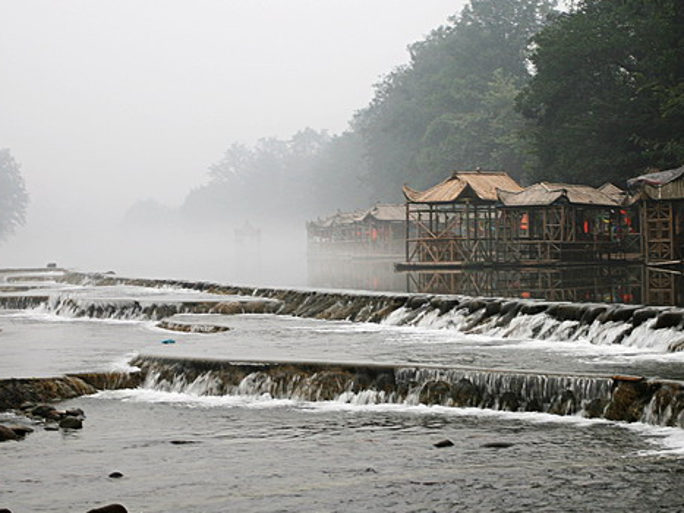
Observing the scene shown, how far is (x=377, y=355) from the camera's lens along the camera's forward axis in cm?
1613

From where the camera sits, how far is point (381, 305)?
74.8ft

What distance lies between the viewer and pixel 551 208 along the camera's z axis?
38.8 meters

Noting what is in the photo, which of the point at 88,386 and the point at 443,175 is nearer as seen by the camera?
the point at 88,386

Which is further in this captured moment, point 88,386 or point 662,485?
point 88,386

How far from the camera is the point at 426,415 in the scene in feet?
41.2

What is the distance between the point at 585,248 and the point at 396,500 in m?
33.2

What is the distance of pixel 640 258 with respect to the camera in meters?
40.4

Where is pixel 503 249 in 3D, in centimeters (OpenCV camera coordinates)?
(771, -32, 4998)

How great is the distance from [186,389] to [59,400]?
1.74 meters

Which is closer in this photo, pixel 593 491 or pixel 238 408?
pixel 593 491

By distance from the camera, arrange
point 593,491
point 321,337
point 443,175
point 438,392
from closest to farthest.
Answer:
point 593,491 → point 438,392 → point 321,337 → point 443,175

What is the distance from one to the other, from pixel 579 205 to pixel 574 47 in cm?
964

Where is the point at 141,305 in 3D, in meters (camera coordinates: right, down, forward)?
(-4.85, 1.18, 25.67)

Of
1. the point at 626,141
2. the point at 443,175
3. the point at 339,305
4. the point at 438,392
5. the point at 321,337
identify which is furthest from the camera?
the point at 443,175

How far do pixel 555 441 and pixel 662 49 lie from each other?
3098 centimetres

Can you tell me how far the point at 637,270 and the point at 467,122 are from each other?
3977 centimetres

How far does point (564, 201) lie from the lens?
37965 millimetres

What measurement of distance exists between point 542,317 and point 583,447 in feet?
27.4

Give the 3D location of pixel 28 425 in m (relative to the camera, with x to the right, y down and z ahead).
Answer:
(-3.60, 1.94, 12.29)

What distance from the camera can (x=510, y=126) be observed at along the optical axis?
6971cm

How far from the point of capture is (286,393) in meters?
14.1

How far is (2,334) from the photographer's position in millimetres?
21358
